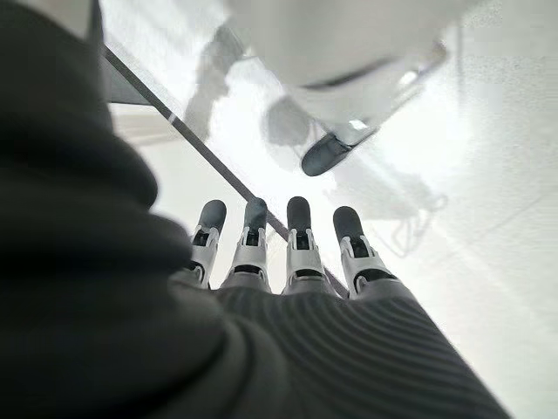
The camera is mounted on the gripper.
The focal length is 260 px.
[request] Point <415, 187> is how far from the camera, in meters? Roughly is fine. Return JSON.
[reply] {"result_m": 0.51}
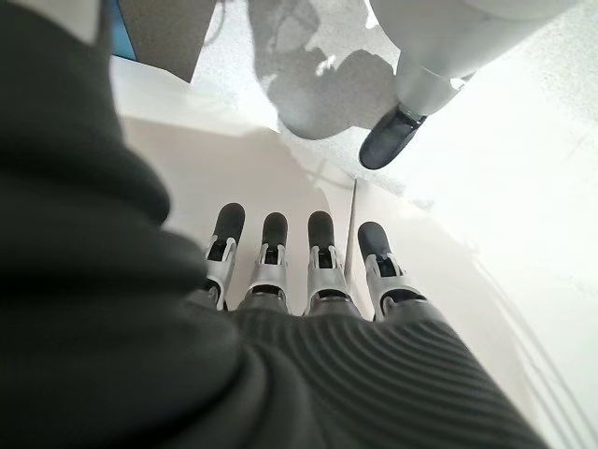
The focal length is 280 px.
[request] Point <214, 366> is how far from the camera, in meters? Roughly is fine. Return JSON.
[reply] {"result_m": 0.05}
